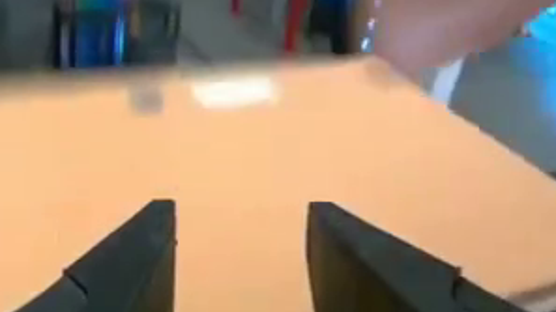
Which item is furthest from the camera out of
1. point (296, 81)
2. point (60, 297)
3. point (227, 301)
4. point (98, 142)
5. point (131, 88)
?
point (296, 81)

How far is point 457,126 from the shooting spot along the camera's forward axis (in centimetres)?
134.7

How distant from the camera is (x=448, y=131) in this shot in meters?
1.321

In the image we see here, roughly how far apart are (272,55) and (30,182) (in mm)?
2845

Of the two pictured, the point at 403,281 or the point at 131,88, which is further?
the point at 131,88

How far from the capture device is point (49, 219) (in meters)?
0.820

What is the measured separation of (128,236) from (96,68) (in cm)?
240.6

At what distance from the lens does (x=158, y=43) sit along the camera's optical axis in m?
2.463

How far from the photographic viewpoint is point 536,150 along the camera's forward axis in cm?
304.9

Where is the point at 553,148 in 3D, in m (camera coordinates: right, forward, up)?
(1.288, 3.102, 0.042)

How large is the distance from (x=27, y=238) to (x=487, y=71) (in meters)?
3.496

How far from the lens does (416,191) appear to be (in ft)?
3.567

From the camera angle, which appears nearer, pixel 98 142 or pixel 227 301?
pixel 227 301

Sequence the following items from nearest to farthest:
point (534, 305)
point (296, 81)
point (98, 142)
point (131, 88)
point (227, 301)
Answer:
1. point (227, 301)
2. point (534, 305)
3. point (98, 142)
4. point (131, 88)
5. point (296, 81)

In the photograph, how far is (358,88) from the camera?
4.658 feet

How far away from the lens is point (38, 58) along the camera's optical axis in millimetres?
2575

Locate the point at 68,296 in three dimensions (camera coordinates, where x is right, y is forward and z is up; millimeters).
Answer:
(-24, 68, -16)

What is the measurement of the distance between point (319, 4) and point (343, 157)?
113.04 inches

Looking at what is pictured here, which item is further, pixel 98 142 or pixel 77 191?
pixel 98 142

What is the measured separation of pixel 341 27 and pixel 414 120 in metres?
2.436

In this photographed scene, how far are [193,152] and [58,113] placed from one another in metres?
0.264

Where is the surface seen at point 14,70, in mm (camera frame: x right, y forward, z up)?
(-1168, 2531, 381)

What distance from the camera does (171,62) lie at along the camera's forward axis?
2594mm
